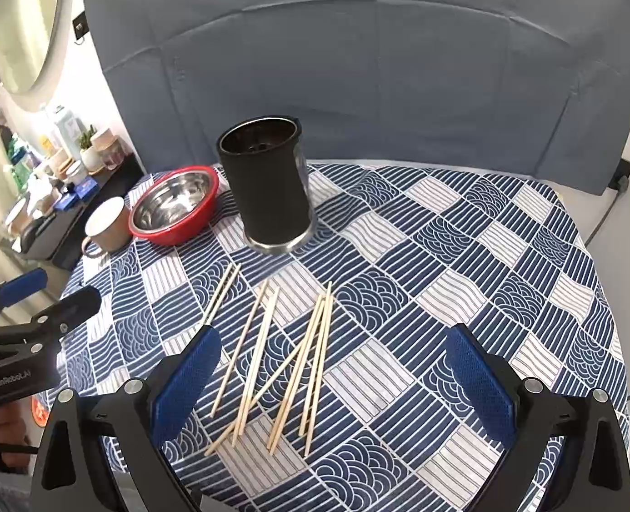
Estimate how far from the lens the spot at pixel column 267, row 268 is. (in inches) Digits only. 15.3
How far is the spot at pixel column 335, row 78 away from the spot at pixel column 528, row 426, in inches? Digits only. 19.0
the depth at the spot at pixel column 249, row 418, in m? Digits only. 0.262
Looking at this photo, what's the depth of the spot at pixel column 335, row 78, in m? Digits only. 0.392
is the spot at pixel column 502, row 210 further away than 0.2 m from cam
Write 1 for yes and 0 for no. 1
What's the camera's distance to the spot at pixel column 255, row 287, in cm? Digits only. 37.1
